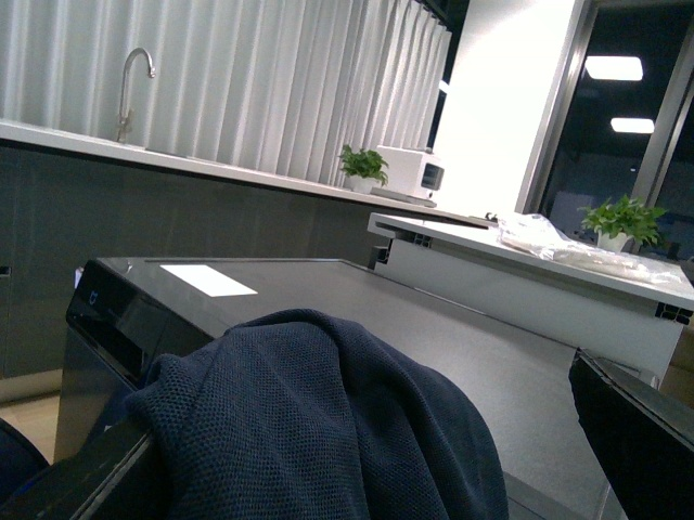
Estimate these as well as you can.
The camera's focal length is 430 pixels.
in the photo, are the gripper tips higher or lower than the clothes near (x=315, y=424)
higher

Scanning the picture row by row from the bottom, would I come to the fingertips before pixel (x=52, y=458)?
no

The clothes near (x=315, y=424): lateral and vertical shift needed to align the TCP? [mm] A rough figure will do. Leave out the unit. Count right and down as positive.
-15, 6

